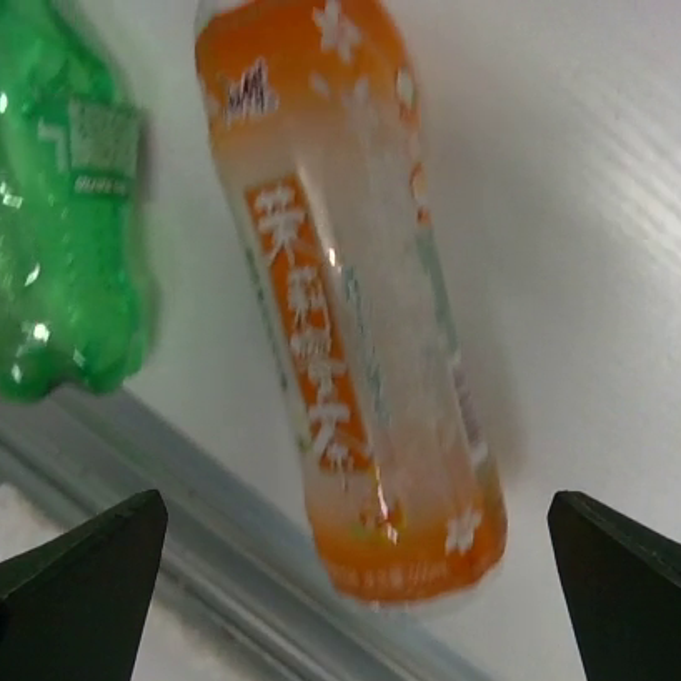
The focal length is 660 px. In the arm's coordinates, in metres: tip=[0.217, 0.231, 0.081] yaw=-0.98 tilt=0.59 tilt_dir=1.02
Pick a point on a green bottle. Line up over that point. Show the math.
Green bottle: pixel (27, 129)
Where the gripper would land: (388, 453)
Error right in the picture ~ -0.114 m
Error up in the picture ~ 0.087 m
Picture right, in the arm's axes = (cos(yaw), sin(yaw)) = (cos(-0.98), sin(-0.98)) = (0.557, -0.830)
Picture up, in the arm's axes = (-sin(yaw), cos(yaw)) = (0.830, 0.557)
Move = error right * picture right + error up * picture up = -0.114 * (0.557, -0.830) + 0.087 * (0.830, 0.557) = (0.009, 0.143) m
New position = tip + move = (0.217, 0.231) + (0.009, 0.143) = (0.226, 0.374) m
Length of the move = sqrt(0.009**2 + 0.143**2) = 0.143 m
Lined up already (within 0.02 m)? 0.143 >= 0.02, so no
